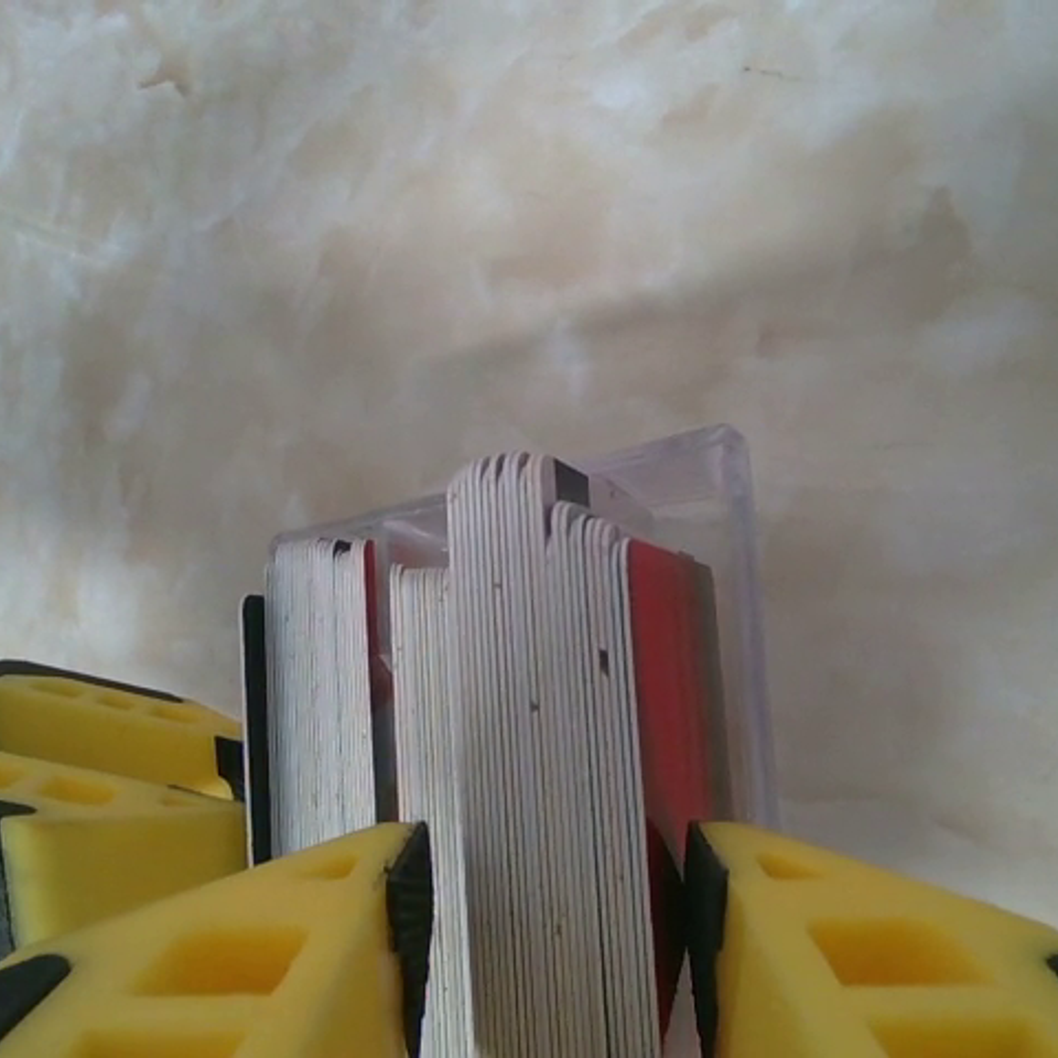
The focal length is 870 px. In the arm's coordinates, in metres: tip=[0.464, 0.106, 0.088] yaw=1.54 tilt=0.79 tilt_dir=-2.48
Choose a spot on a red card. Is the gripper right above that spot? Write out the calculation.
Red card: at (671, 708)
Going straight down, the gripper lands at: (592, 853)
Error right in the picture ≈ 0.007 m
Error up in the picture ≈ 0.016 m
Picture right, in the arm's axes = (cos(yaw), sin(yaw)) = (cos(1.54), sin(1.54)) = (0.031, 1.000)
Picture up, in the arm's axes = (-sin(yaw), cos(yaw)) = (-1.000, 0.031)
Move = error right × picture right + error up × picture up = 0.007 × (0.031, 1.000) + 0.016 × (-1.000, 0.031) = (-0.016, 0.007) m
Goal = tip + move = (0.464, 0.106) + (-0.016, 0.007) = (0.448, 0.113) m
Distance to move = √((-0.016)² + 0.007²) = 0.017 m
Lined up (within 0.02 m)? 0.017 < 0.02, so yes
